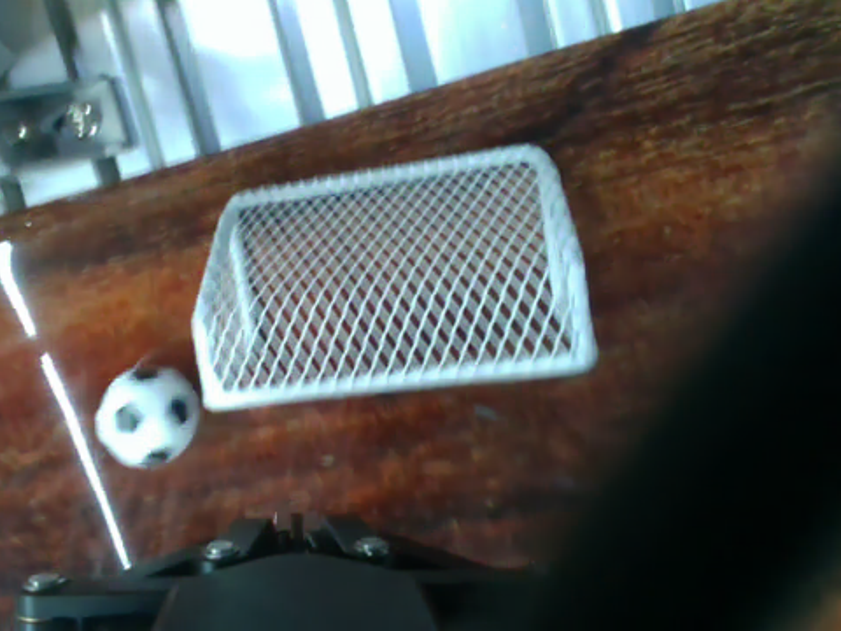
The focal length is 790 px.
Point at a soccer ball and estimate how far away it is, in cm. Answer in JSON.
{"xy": [148, 419], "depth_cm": 28.5}
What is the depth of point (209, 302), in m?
0.242
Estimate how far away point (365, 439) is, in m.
0.299
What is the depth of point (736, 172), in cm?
25.9
